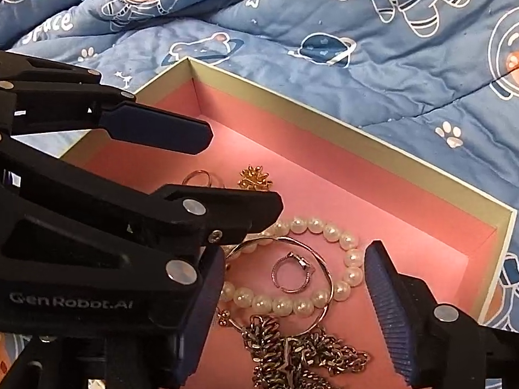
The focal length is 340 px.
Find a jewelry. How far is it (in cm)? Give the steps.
Pixel: (307, 268)
Edge pixels: (275, 263), (308, 284)
Size in the image = √((308 - 275)² + (284 - 263)²) = 39 px
Real size ≈ 1.9 cm
Depth = focal length × real size / size in the image = 340 × 1.9 / 39 = 16.6 cm
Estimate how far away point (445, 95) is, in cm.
22.0
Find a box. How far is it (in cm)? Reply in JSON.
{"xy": [447, 233], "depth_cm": 15.8}
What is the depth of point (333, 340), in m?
0.135
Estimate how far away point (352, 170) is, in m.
0.172
